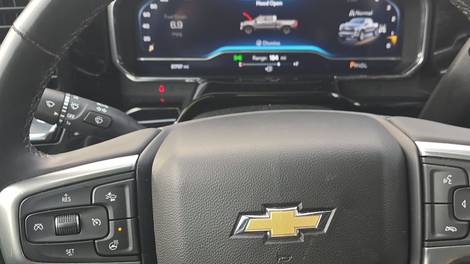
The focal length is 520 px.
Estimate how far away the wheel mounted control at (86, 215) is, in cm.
33.7
